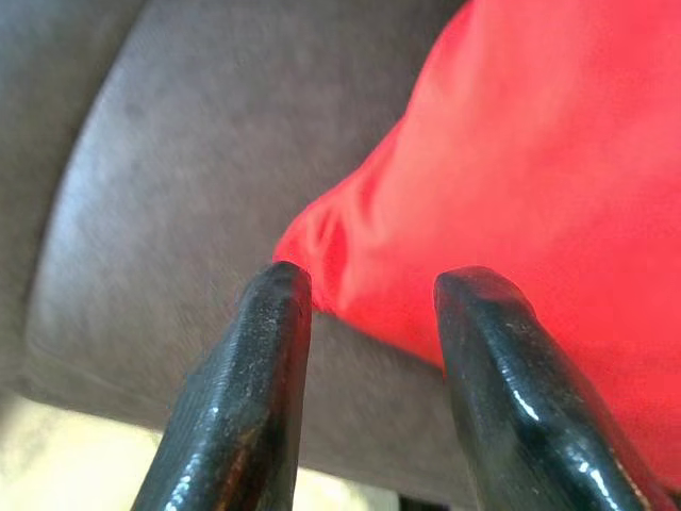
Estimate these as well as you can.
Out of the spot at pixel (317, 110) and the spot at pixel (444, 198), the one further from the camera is the spot at pixel (317, 110).
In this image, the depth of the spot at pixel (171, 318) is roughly 260 millimeters.
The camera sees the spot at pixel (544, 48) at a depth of 167 millimeters.
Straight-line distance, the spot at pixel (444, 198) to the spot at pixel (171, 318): 178 millimeters.
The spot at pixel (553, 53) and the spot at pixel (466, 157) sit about 49 millimeters from each other.
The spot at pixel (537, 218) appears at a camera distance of 159 millimeters.
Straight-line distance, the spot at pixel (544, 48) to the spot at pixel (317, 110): 154 millimeters.
